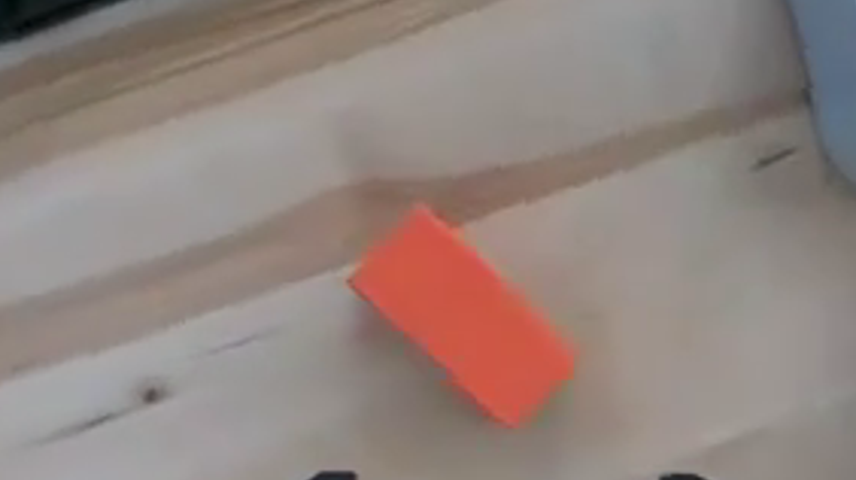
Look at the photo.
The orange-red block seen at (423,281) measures 27 mm across.
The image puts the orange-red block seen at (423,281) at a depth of 265 mm.
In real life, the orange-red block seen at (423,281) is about 61 mm long.
